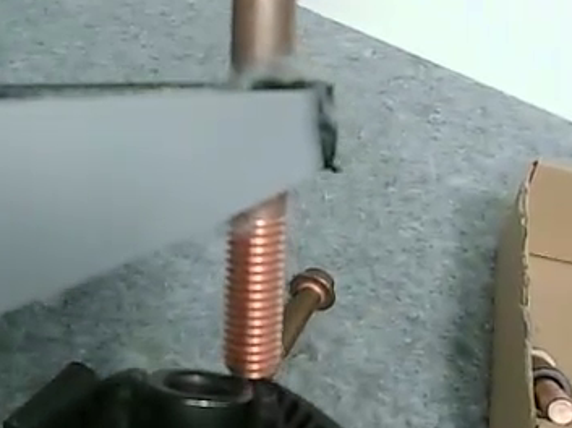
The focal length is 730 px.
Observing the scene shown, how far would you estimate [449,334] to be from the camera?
31.9 centimetres

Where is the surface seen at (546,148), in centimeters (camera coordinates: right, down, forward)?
(15.5, -3.9, 45.2)

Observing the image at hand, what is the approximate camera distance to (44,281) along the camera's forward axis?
0.08 m

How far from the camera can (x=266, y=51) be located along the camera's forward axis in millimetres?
117

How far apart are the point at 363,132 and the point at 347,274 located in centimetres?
12.8

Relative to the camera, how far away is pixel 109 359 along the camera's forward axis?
0.919 ft

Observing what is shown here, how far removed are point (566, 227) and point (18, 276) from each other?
0.32 metres

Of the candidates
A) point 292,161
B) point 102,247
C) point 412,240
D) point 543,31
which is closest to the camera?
point 102,247

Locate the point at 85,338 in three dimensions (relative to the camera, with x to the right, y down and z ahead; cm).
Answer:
(-8.1, 5.0, 28.6)

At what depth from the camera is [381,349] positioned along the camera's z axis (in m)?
0.31

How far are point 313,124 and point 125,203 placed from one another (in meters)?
0.04

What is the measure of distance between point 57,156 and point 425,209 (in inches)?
12.90

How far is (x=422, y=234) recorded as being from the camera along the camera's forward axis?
372 millimetres

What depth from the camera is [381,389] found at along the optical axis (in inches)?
11.36

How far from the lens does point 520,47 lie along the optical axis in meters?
0.48

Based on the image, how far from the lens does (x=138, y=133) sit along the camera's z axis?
81 mm

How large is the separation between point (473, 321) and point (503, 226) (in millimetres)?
56

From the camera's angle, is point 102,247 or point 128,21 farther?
point 128,21

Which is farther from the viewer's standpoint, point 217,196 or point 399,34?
point 399,34

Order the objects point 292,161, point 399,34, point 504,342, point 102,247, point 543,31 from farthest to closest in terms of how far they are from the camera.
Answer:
1. point 399,34
2. point 543,31
3. point 504,342
4. point 292,161
5. point 102,247

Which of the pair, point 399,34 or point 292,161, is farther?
point 399,34

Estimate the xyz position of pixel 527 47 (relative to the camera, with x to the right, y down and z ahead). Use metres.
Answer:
(0.151, -0.104, 0.478)
